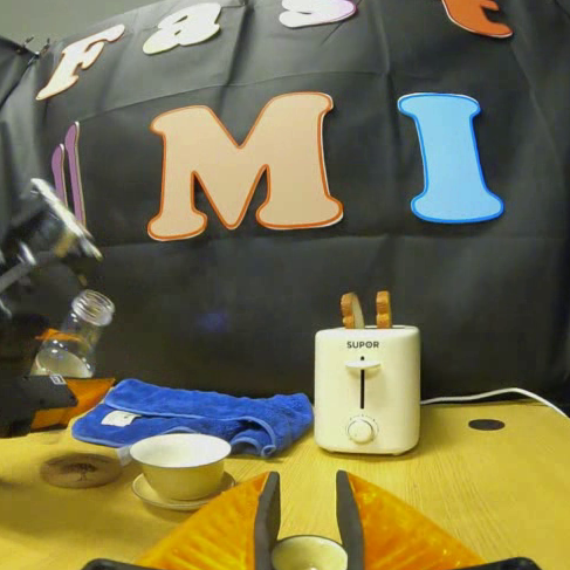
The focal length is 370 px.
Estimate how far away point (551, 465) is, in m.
0.312
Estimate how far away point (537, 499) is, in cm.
25.0
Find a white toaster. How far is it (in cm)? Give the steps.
Location: (365, 402)
Edge pixels: (314, 390), (419, 390)
Span in the image = 419 − 314 = 105 px
Physical span ≈ 12.2 cm
Distance from the camera = focal length × physical span ÷ span in the image = 370 × 12.2 ÷ 105 = 43.0 cm
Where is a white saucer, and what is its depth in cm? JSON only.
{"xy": [142, 487], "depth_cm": 28.1}
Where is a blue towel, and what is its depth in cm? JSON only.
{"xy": [261, 425], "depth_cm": 43.6}
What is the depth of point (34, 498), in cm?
24.1
